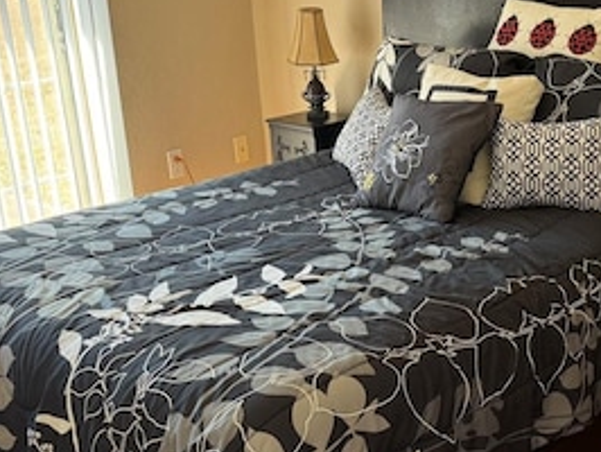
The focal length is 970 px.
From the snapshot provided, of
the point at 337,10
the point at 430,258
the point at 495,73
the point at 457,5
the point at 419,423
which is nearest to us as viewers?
the point at 419,423

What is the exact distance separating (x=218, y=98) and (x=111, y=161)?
1.95 ft

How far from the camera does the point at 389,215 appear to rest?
278cm

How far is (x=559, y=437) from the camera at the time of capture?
2.21 metres

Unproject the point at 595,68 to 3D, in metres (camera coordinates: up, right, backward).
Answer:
(0.47, 0.88, -2.89)

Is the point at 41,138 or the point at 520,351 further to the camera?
the point at 41,138

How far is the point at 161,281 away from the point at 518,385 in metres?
0.88

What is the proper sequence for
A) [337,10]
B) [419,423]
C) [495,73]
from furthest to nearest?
[337,10]
[495,73]
[419,423]

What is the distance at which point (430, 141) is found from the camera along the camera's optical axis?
277 centimetres

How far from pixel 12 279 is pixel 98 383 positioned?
0.58m

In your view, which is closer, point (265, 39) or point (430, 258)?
point (430, 258)

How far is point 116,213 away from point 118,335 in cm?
95

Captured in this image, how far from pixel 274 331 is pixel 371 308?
0.23 metres

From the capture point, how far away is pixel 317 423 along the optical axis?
172cm

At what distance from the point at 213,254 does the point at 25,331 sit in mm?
539

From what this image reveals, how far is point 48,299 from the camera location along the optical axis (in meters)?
2.29

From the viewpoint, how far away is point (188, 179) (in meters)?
4.52

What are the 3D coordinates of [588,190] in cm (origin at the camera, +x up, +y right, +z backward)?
(10, 81, -267)

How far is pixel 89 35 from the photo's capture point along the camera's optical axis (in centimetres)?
413

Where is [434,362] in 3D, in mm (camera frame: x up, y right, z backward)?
(-276, 272, -1930)

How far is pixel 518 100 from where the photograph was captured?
2.87 meters

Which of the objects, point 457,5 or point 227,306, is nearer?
point 227,306

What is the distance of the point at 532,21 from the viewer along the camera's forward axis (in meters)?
3.20
